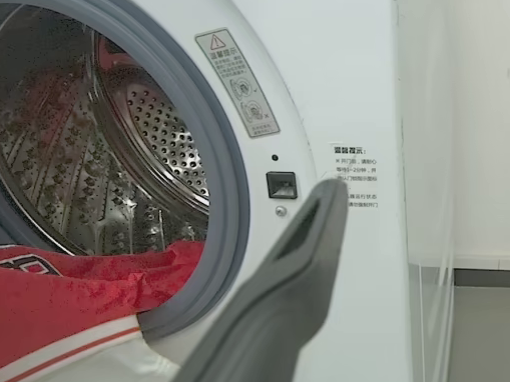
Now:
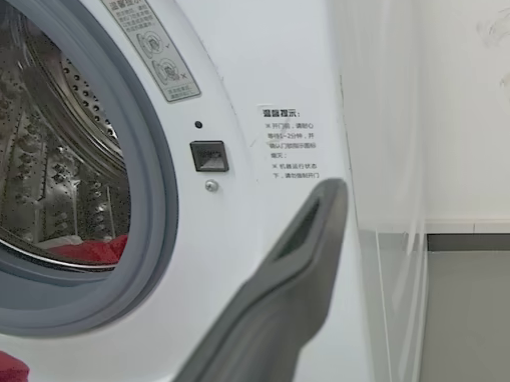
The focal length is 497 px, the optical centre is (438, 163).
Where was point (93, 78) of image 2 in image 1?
[188, 115]
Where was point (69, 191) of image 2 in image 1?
[126, 213]
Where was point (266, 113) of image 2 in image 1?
[336, 150]
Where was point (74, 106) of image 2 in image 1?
[135, 136]
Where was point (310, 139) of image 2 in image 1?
[372, 173]
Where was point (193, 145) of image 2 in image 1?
[268, 175]
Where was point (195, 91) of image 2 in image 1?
[275, 129]
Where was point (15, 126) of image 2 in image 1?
[82, 152]
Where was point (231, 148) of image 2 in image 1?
[302, 179]
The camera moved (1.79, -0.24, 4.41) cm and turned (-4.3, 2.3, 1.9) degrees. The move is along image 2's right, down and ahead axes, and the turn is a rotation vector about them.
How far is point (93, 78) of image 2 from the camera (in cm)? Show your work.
Match in image 1: (188, 115)
Lens distortion: too large to triangulate
Depth ≈ 31.0 cm
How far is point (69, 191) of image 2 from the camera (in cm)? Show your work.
Match in image 1: (126, 213)
Lens distortion: too large to triangulate
Depth ≈ 69.2 cm
